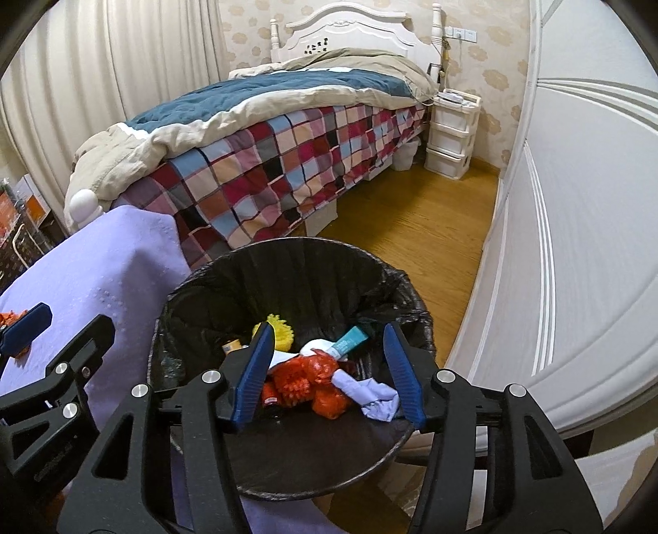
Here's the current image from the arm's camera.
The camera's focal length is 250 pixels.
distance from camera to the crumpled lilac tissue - 21 centimetres
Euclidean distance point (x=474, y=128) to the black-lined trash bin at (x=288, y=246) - 166 centimetres
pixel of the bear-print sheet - No bear-print sheet in this image
